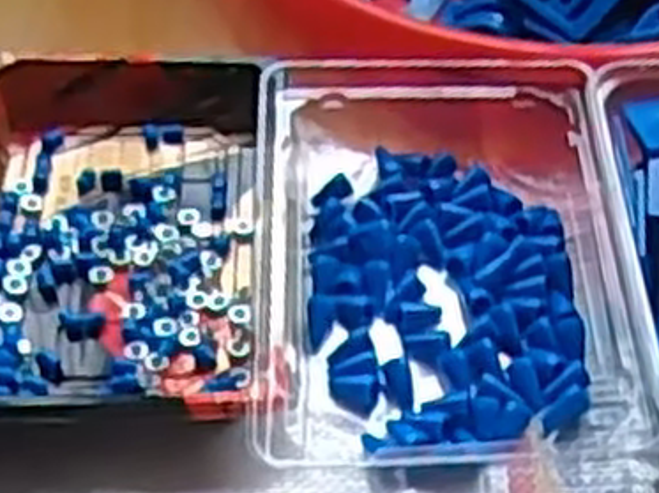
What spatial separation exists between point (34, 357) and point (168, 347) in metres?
0.041

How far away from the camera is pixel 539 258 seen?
450mm

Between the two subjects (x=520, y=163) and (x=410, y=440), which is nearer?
(x=410, y=440)

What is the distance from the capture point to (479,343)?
0.422 metres

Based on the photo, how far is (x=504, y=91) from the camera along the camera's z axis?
483mm

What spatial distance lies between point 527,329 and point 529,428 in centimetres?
3.9

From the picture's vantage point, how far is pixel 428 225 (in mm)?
462

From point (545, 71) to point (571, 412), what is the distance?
0.140m

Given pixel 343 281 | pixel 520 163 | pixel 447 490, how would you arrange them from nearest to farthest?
pixel 447 490 < pixel 343 281 < pixel 520 163

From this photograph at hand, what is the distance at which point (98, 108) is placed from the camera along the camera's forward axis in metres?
0.506

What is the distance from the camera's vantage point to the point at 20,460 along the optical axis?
406 mm

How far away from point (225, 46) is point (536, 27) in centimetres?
12.9

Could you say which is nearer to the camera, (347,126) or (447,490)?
(447,490)

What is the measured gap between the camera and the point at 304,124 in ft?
1.660

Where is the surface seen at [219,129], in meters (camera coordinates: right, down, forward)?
(-0.042, -0.045, 0.515)

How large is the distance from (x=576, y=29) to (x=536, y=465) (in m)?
0.194

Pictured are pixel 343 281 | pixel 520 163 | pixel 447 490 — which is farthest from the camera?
pixel 520 163

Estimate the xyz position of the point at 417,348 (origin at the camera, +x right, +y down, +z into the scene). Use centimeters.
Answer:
(2.9, 3.4, 43.2)

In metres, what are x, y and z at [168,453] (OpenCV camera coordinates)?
(-0.048, 0.062, 0.406)

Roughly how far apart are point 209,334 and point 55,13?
19.2 cm

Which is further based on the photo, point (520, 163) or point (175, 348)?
point (520, 163)

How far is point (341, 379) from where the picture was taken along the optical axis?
42.3 cm

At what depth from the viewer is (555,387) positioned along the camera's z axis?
16.17 inches
